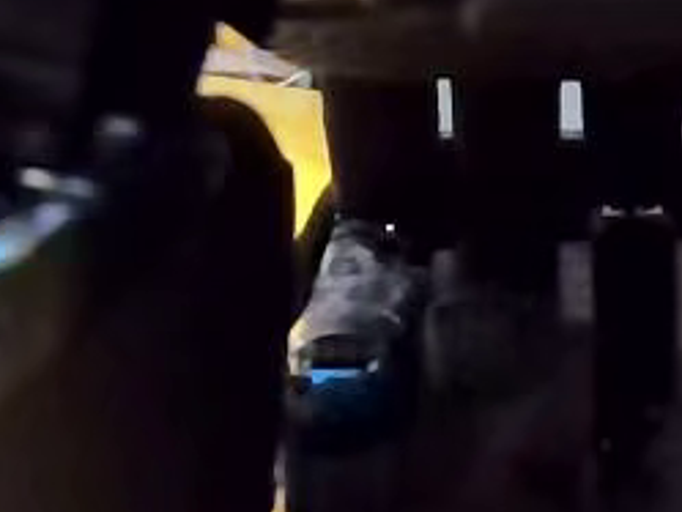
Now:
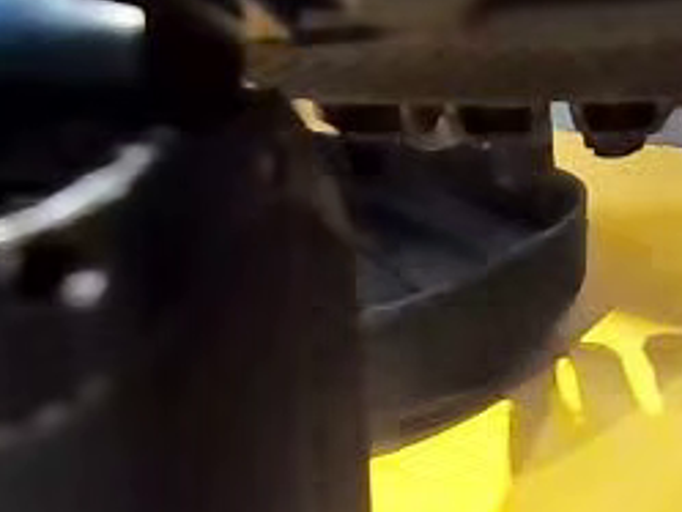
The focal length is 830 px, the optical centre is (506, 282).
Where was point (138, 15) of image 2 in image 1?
moved
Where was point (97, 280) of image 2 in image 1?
moved
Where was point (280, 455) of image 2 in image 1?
on the gripper
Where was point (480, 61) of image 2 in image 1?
on the gripper
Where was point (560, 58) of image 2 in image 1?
on the gripper
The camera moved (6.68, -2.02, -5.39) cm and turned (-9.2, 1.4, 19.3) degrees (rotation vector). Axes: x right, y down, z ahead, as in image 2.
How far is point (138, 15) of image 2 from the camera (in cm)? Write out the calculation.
In image 1: it moved, so can't triangulate
Depth ≈ 5.3 cm
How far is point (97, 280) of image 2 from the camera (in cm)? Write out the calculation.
In image 1: it moved, so can't triangulate
Depth ≈ 4.7 cm
